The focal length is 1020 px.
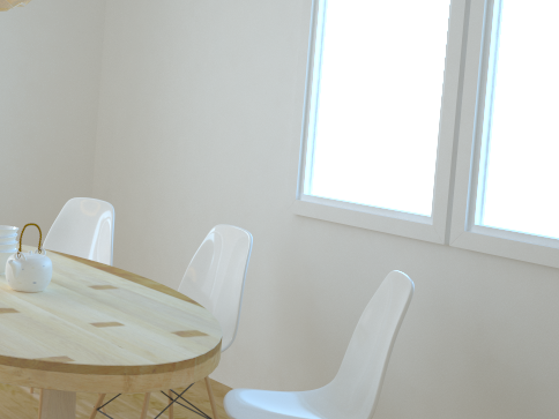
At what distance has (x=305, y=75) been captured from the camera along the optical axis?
4.50m

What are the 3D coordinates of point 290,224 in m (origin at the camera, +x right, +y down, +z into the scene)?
(0.05, 0.07, 4.65)

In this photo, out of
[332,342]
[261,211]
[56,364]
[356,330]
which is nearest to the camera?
[56,364]

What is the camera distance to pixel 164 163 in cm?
547

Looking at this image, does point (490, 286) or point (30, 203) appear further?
point (30, 203)

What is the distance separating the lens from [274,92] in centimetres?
475

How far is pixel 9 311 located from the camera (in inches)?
112

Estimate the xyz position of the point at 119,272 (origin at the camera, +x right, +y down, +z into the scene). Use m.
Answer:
(-0.57, 0.23, 3.63)

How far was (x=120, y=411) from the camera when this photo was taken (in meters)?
4.44

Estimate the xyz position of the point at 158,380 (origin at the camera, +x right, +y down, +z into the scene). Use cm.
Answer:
(-29, 41, 244)

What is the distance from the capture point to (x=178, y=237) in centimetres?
536

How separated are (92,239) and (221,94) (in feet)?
3.61

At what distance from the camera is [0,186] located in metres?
5.72

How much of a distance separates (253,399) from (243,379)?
177cm

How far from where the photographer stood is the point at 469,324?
12.7 feet

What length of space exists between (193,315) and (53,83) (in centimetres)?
319

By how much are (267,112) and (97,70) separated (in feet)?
5.38

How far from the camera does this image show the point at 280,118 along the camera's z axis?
15.5 feet

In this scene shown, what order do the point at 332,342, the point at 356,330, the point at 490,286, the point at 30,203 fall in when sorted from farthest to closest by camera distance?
the point at 30,203 → the point at 332,342 → the point at 490,286 → the point at 356,330

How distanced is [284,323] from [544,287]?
4.61 ft

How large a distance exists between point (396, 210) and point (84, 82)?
8.46ft

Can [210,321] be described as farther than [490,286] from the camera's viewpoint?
No

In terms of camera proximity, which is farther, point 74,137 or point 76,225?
point 74,137
